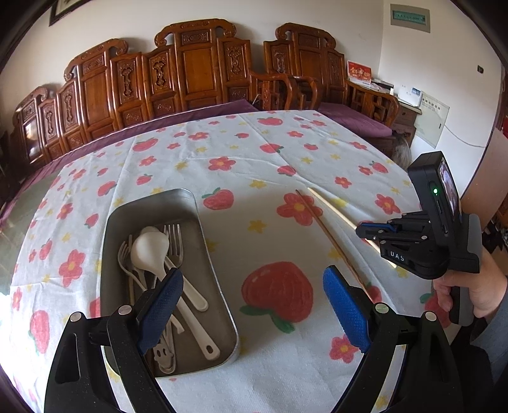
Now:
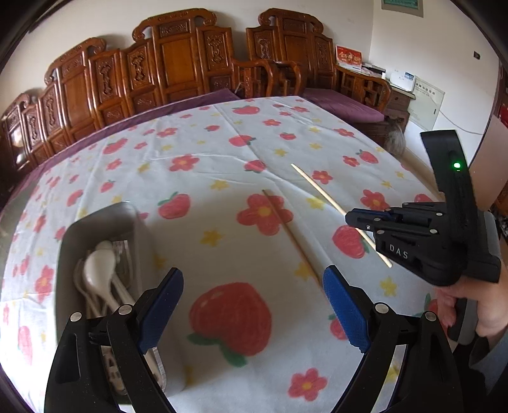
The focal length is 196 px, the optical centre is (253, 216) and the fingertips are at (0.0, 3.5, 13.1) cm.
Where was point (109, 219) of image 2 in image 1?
[160, 204]
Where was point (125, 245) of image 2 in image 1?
[177, 229]
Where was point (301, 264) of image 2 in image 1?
[333, 249]
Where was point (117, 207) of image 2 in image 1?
[169, 194]
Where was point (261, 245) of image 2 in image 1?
[299, 233]
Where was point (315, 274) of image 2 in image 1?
[345, 256]
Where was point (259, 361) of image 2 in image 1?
[305, 327]
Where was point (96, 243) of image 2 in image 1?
[142, 228]
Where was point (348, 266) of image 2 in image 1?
[370, 253]
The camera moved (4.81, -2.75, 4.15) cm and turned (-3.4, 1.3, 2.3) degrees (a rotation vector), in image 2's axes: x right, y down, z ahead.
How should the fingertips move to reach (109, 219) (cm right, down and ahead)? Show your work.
Same point in image 1: (160, 204)
Lens distortion: too large to triangulate
Depth by eye: about 19.5 cm
Right of the camera: about -18.0 cm
Down from the camera: about 0.4 cm
Offset = (right, down, depth) - fingertips = (-18.0, 0.4, 19.5) - (0.0, 3.5, 13.1) = (-18.0, -3.1, 6.4) cm
Between the fingers? no
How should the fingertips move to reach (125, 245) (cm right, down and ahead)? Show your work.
Same point in image 1: (177, 229)
Lens distortion: too large to triangulate
Depth by eye: about 19.1 cm
Right of the camera: about -15.0 cm
Down from the camera: about 3.4 cm
Offset = (right, down, depth) - fingertips = (-15.0, 3.4, 19.1) - (0.0, 3.5, 13.1) = (-15.0, -0.1, 6.0) cm
Between the fingers? no
